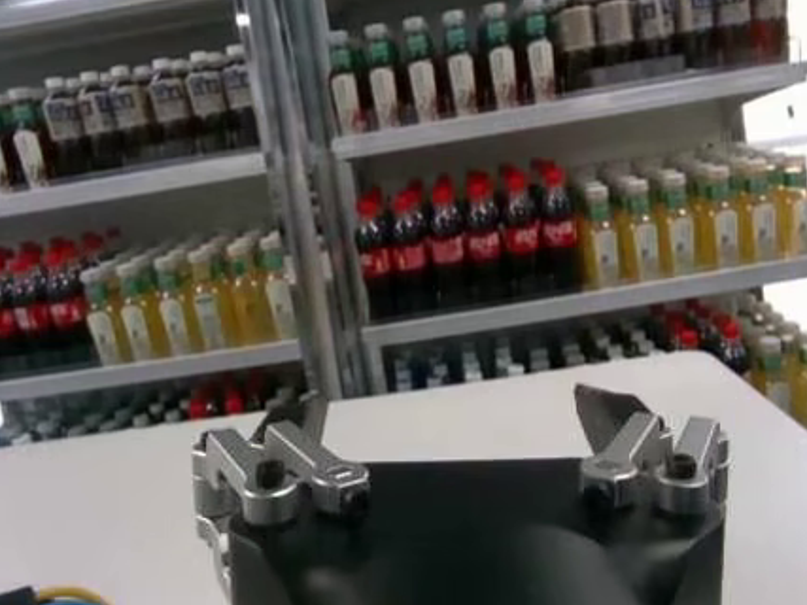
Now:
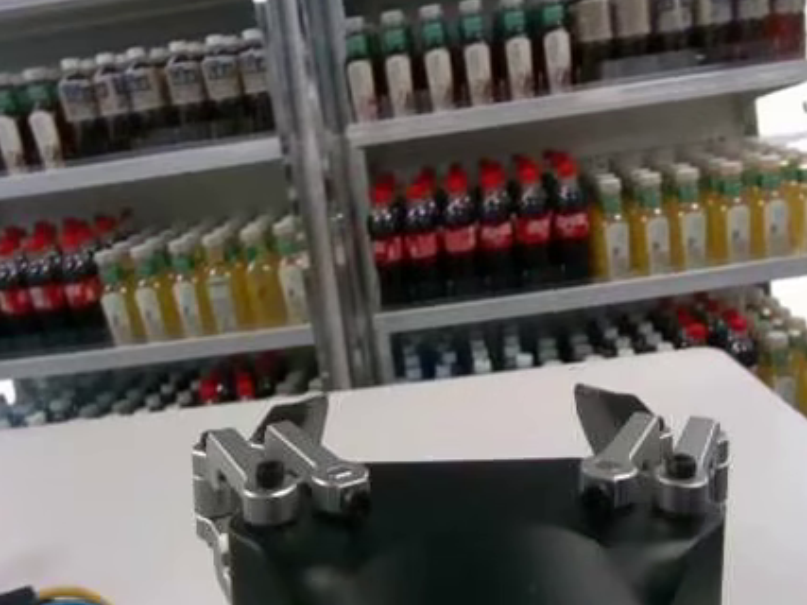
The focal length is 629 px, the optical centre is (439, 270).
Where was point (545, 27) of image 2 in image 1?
[528, 37]
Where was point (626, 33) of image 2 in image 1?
[609, 41]
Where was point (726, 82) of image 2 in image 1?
[711, 87]
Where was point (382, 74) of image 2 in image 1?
[366, 87]
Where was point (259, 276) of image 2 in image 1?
[247, 292]
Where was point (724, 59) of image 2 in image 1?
[708, 65]
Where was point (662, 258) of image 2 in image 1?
[651, 264]
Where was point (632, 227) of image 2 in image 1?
[620, 235]
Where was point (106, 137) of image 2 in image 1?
[91, 155]
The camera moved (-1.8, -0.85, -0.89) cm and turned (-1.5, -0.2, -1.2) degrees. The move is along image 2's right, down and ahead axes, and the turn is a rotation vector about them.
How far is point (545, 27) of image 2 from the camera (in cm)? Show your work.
In image 1: (528, 37)
Lens distortion: small
With the camera's turn undone = (528, 37) rotated by (1.5, 0.2, 1.2) degrees = (536, 20)
Shift in x = 536 - 545 = -9 px, too small to triangulate
Depth ≈ 115.2 cm
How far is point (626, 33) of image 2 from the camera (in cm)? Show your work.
In image 1: (609, 41)
Lens distortion: small
With the camera's turn undone = (609, 41) rotated by (1.5, 0.2, 1.2) degrees = (618, 26)
Shift in x = 618 - 626 = -8 px, too small to triangulate
Depth ≈ 113.8 cm
